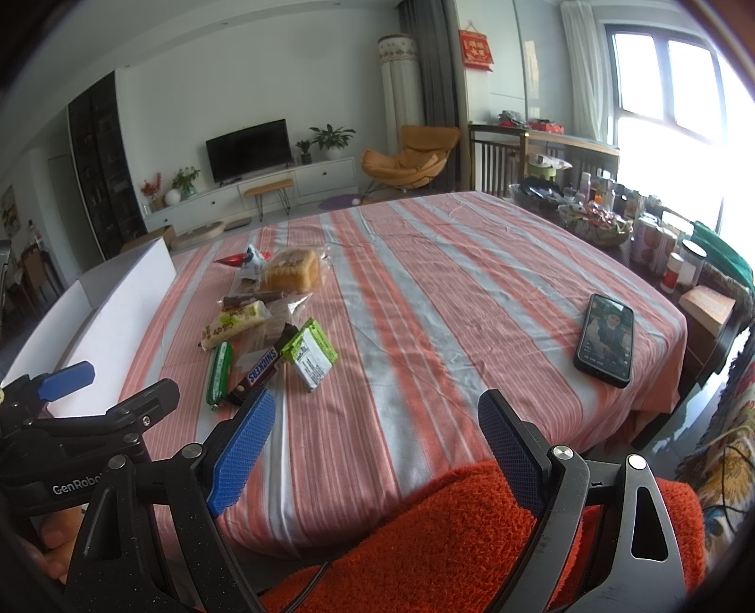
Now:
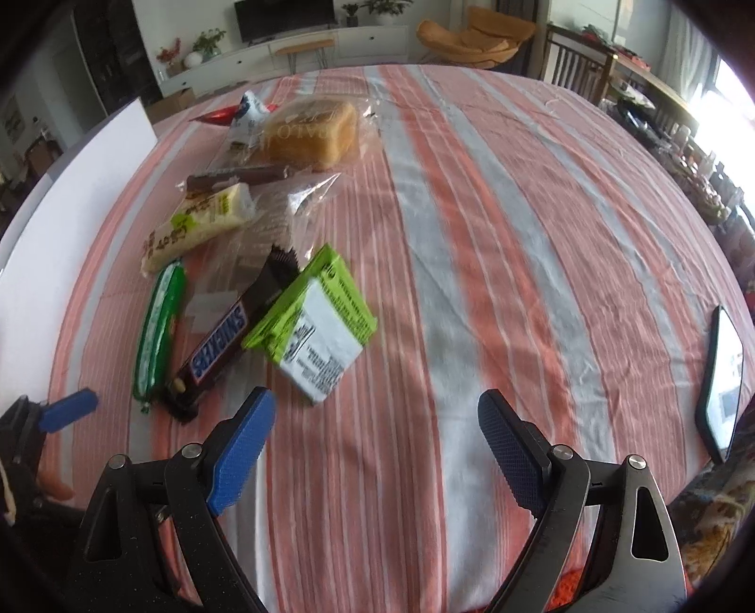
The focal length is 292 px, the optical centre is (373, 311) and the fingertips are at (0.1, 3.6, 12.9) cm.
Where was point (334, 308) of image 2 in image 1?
[316, 342]
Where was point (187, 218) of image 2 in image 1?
[231, 318]
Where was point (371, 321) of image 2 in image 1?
[334, 353]
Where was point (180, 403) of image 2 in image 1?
[240, 397]
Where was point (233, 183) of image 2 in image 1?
[253, 301]
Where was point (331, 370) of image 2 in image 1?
[318, 372]
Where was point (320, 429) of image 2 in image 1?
[314, 400]
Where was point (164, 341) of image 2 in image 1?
[225, 375]
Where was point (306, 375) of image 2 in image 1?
[306, 370]
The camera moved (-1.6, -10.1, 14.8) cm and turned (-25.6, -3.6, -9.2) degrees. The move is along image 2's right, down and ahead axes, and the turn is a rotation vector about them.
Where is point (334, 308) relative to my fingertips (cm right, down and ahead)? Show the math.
Match in image 1: (316, 342)
Lens distortion: small
Corrected for the turn = (316, 342) rotated by (25.6, 3.6, 9.2) degrees = (339, 199)
Disparity in y = 199 − 308 = -109 px
Pixels from centre = 199 − 311 = -112 px
Depth = (focal length × move down − pixels from centre × move ahead) ÷ disparity = (292 × (-10.1) − (-112) × 14.8) ÷ (-109) = (-2949.2 − (-1657.6)) ÷ (-109) = -1291.6 ÷ (-109) = 11.8 cm
Right of the camera = (x − centre x) × depth ÷ focal length = (334 − 373) × 11.8 ÷ 292 = -1.6 cm
Down from the camera = (y − centre y) × depth ÷ focal length = (308 − 311) × 11.8 ÷ 292 = -0.1 cm
Offset = (right, down, depth) − fingertips = (-1.6, -0.1, 11.8) − (0.1, 3.6, 12.9) = (-1.7, -3.7, -1.1) cm
If I closed now, would that point be between the fingertips? no
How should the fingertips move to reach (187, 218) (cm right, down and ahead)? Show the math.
Match in image 1: (231, 318)
Lens distortion: too large to triangulate
Depth by eye ≈ 16.5 cm
Right of the camera ≈ -13.0 cm
Down from the camera ≈ -6.5 cm
Offset = (right, down, depth) − fingertips = (-13.0, -6.5, 16.5) − (0.1, 3.6, 12.9) = (-13.1, -10.1, 3.6) cm
If I closed now, would that point be between the fingertips? no
